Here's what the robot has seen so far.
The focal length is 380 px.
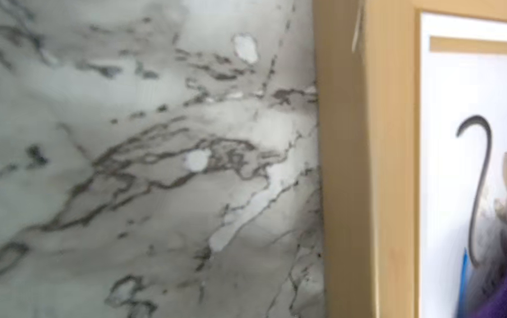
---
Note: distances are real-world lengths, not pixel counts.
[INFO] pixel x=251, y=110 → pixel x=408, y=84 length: 3.5 cm.
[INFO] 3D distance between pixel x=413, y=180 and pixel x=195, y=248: 4.9 cm.
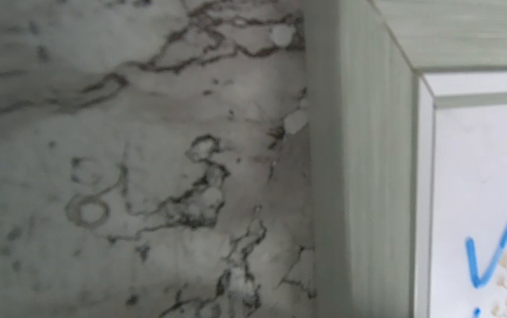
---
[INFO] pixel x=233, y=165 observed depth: 8.3 cm.
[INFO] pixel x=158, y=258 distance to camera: 8.4 cm.
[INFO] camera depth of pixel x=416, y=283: 7.4 cm.
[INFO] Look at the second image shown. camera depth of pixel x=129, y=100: 7.7 cm.
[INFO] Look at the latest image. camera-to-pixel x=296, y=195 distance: 8.6 cm.
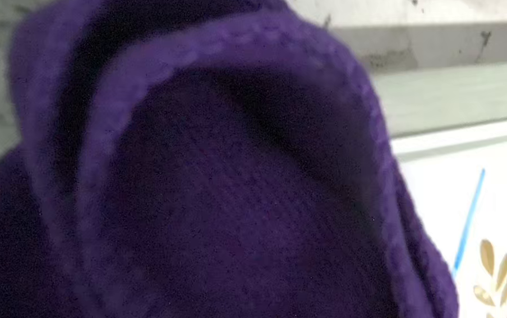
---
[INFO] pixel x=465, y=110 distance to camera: 10.8 cm.
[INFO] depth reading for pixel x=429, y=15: 11.1 cm.
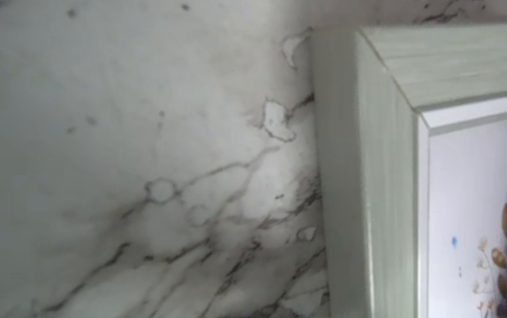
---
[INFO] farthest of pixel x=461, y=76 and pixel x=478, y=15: Pixel x=478, y=15.
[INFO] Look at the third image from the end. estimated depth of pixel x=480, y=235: 8.3 cm.
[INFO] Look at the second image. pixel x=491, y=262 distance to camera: 8.6 cm.
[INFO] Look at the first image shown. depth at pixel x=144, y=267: 8.0 cm.
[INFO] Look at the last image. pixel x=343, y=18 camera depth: 8.2 cm.
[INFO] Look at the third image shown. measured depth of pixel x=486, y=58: 11.4 cm.
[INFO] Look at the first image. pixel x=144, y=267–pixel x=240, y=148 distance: 2.8 cm.
